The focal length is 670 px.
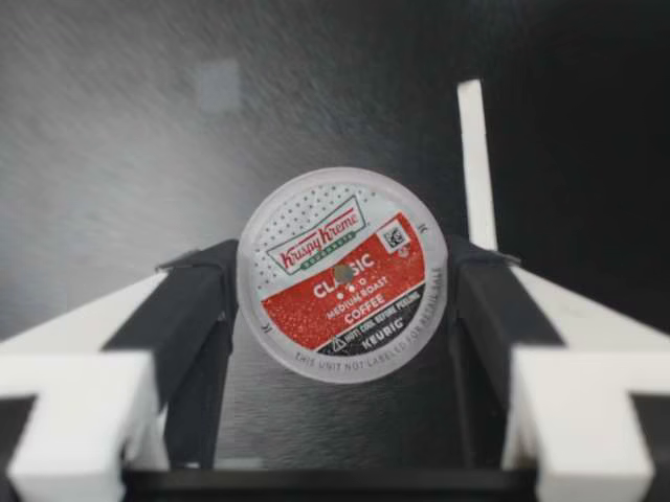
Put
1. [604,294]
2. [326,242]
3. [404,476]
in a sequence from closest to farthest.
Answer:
[404,476], [326,242], [604,294]

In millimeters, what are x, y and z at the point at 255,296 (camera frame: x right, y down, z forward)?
(-14, 7, 122)

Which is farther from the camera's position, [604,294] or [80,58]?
[80,58]

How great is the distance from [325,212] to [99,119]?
212 millimetres

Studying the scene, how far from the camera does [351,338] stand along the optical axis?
121 millimetres

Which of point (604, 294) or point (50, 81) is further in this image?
point (50, 81)

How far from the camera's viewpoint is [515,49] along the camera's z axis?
0.27 meters

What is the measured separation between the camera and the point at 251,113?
0.938 feet

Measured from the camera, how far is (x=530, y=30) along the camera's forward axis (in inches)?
10.63

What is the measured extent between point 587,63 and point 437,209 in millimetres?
83

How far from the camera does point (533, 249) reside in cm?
26.1

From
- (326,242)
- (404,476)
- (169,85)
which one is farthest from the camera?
(169,85)

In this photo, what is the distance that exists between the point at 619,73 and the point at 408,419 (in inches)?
6.31

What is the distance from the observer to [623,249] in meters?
0.26

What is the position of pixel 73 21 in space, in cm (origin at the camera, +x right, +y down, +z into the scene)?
(-11.8, -11.0, 30.4)

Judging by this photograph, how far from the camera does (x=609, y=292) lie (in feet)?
0.84

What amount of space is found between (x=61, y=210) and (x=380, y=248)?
0.724 ft

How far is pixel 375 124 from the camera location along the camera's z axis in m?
0.28

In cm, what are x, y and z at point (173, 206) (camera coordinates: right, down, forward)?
(-6.9, -2.3, 28.8)

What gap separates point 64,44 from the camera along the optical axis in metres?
0.30

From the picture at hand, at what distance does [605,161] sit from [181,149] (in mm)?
175

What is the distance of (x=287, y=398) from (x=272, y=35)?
0.15 meters
